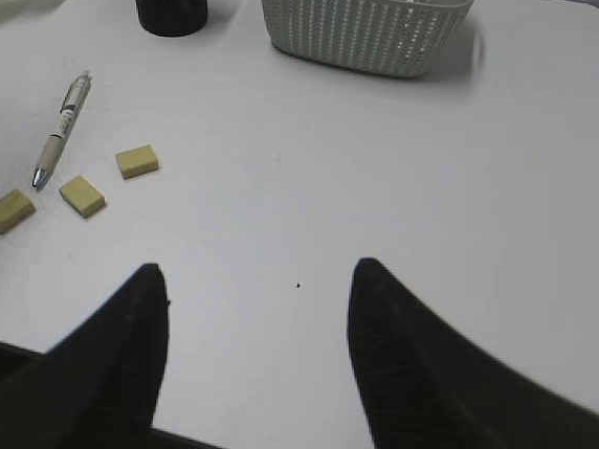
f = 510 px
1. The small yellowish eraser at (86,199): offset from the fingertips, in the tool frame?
129 mm to the left; 93 mm down; 262 mm forward
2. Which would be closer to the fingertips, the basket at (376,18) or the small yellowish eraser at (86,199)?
small yellowish eraser
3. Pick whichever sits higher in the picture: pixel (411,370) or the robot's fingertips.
the robot's fingertips
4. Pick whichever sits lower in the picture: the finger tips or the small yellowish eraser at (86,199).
the finger tips
